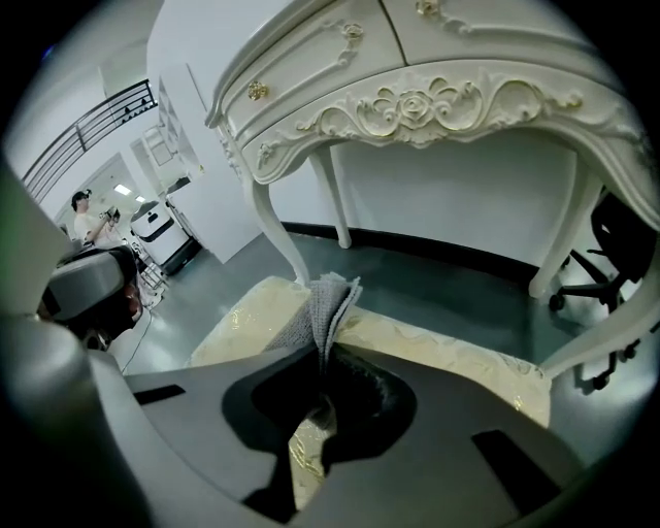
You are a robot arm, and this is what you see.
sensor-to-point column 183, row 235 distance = 1.907m
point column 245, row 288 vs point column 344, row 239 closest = point column 344, row 239
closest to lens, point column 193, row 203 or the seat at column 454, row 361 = the seat at column 454, row 361
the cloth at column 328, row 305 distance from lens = 0.100m
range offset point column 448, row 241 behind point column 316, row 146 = 0.335m
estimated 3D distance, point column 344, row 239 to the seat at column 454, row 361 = 0.809m
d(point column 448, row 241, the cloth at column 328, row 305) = 0.692m
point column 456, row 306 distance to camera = 0.471m
